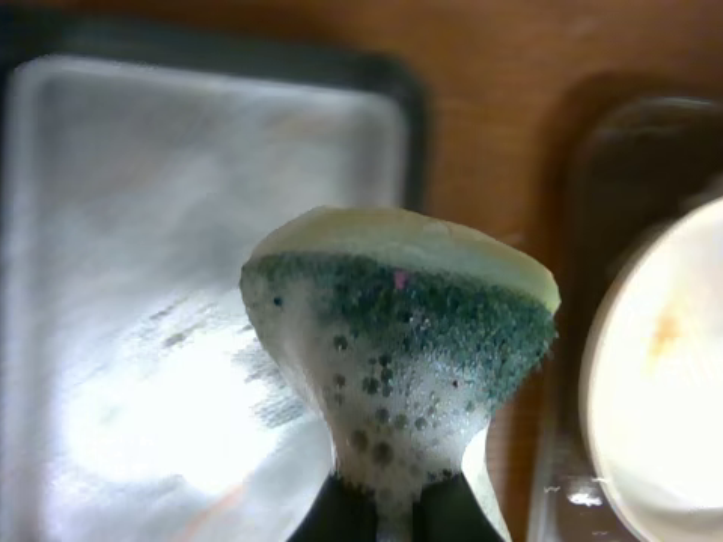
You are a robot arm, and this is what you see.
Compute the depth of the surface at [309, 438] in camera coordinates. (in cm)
24.2 cm
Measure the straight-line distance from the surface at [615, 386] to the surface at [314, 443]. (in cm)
15.8 cm
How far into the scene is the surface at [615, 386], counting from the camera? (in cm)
24.6 cm
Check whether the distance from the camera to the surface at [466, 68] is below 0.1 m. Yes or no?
no
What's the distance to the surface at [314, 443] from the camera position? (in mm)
242 mm
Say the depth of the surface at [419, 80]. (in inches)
9.2 in
